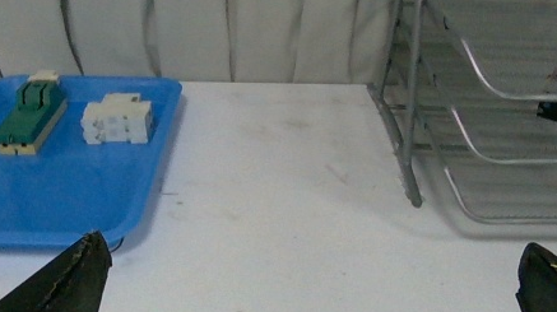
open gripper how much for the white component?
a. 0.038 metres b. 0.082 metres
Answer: b. 0.082 metres
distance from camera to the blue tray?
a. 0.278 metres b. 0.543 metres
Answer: b. 0.543 metres
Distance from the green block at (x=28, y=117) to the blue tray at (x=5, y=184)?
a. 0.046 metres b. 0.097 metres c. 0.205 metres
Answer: b. 0.097 metres
